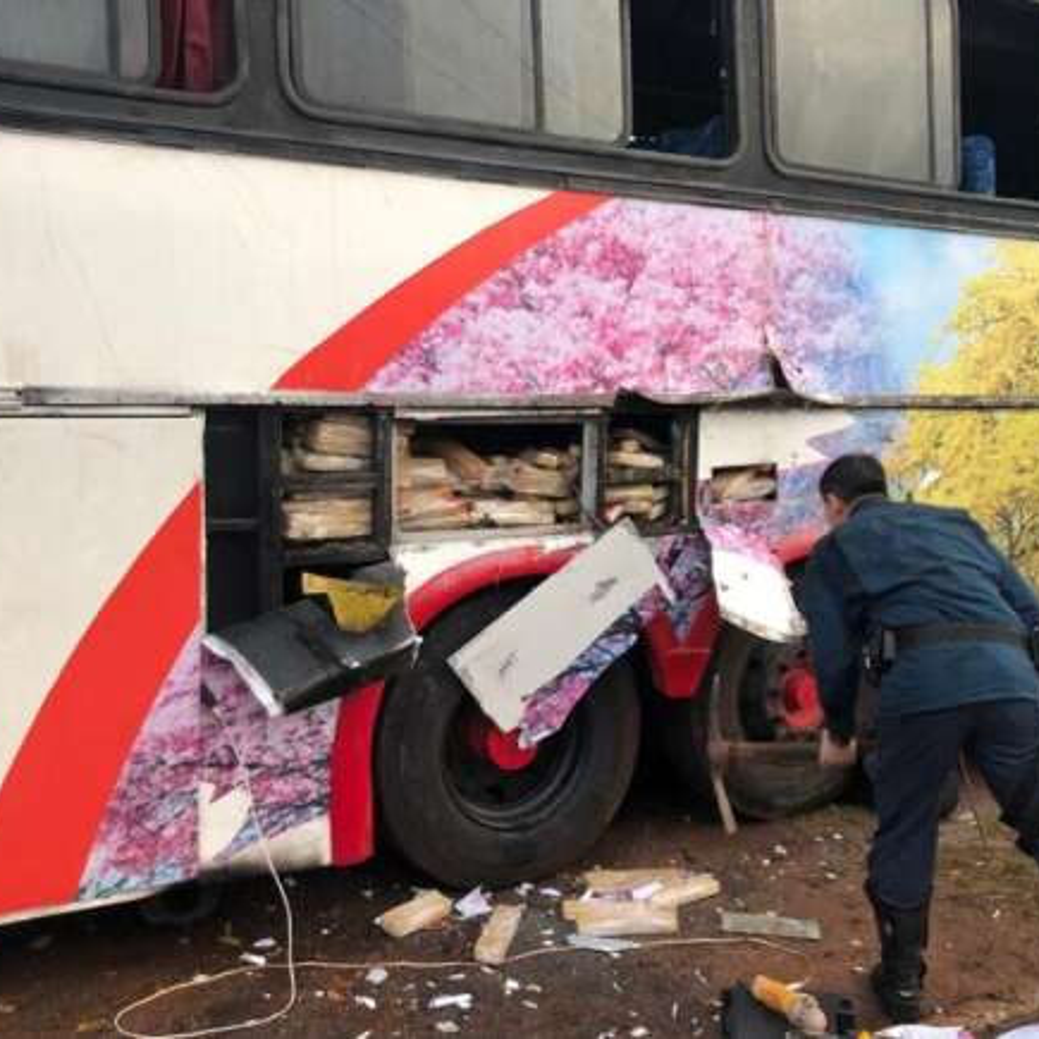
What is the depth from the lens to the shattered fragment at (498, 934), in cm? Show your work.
Edge pixels: (510, 904), (484, 965)
Real size across the line of sight ≈ 19.6 cm
Apparent size = sqrt((510 - 484)^2 + (965 - 904)^2) = 66 px
Focal length ≈ 1290 px
Depth = focal length * real size / apparent size = 1290 * 19.6 / 66 = 383.1 cm
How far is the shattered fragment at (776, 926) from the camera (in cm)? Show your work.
Edge pixels: (719, 921), (820, 929)
Real size across the line of sight ≈ 31.4 cm
Apparent size = sqrt((820 - 719)^2 + (929 - 921)^2) = 101 px
Depth = focal length * real size / apparent size = 1290 * 31.4 / 101 = 401.0 cm
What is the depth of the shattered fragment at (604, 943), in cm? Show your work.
Edge pixels: (567, 939), (641, 947)
Real size across the line of sight ≈ 22.1 cm
Apparent size = sqrt((641 - 567)^2 + (947 - 939)^2) = 74 px
Depth = focal length * real size / apparent size = 1290 * 22.1 / 74 = 385.3 cm
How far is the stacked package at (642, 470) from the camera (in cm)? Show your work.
Edge pixels: (638, 429), (638, 519)
Real size across the line of sight ≈ 29.3 cm
Apparent size = 519 - 429 = 90 px
Depth = focal length * real size / apparent size = 1290 * 29.3 / 90 = 420.0 cm
